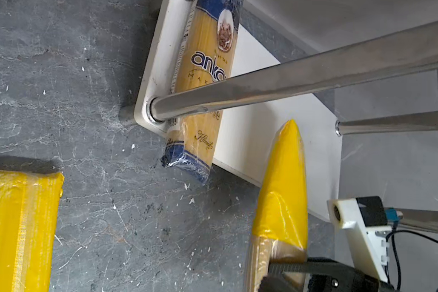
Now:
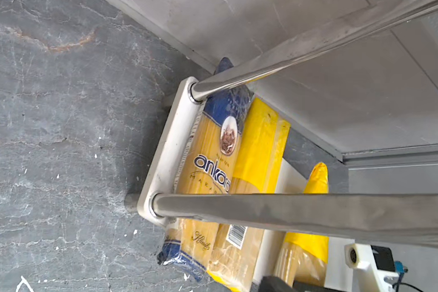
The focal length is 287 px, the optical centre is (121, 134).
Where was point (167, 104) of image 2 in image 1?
[155, 9]
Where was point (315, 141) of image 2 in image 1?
[303, 48]
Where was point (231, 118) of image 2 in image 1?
[227, 12]
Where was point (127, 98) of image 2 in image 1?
[110, 3]
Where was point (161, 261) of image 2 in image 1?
[165, 164]
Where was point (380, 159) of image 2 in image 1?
hidden
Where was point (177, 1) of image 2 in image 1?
out of view
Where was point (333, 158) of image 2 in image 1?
hidden
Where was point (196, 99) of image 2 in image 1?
out of view
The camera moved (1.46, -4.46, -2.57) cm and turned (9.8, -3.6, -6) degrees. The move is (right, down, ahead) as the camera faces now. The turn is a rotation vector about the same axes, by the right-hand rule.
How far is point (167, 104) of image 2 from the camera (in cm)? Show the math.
In image 1: (155, 9)
Lens distortion: small, but non-square pixels can throw off triangulation
Estimated depth ≈ 45.2 cm
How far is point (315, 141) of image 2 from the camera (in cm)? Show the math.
In image 1: (303, 48)
Lens distortion: small, but non-square pixels can throw off triangulation
Estimated depth ≈ 71.0 cm
